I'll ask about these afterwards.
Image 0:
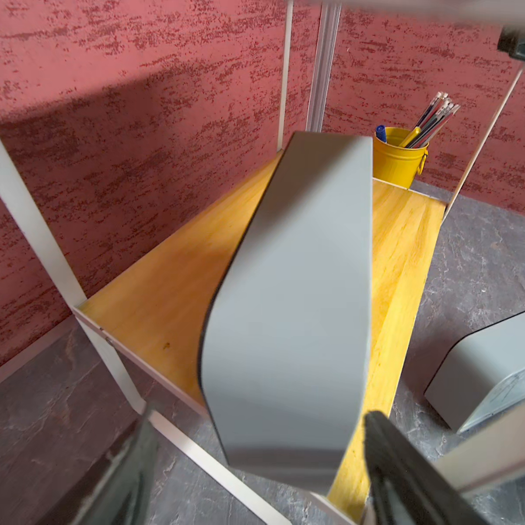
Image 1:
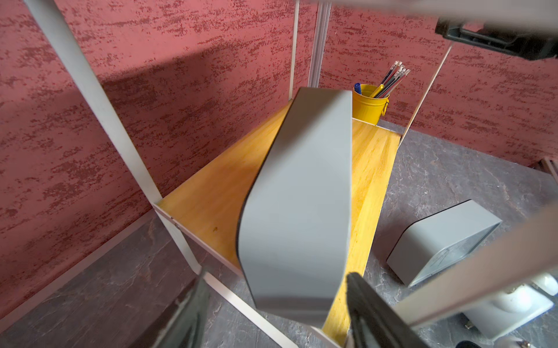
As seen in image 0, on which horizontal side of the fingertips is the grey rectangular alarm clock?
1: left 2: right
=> 2
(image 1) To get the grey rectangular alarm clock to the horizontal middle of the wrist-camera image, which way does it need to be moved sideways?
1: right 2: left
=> 2
